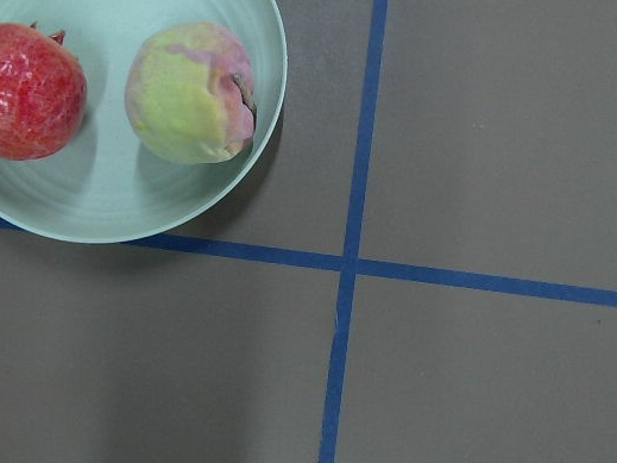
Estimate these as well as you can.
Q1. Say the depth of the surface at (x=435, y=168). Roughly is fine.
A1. 0.37 m.

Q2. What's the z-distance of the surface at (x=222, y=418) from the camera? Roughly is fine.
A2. 0.35 m.

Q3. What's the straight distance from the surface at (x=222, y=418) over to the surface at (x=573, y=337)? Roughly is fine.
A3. 0.23 m.

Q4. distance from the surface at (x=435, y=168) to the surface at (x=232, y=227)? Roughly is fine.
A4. 0.14 m.

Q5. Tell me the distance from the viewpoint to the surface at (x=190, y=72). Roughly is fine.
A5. 0.29 m.

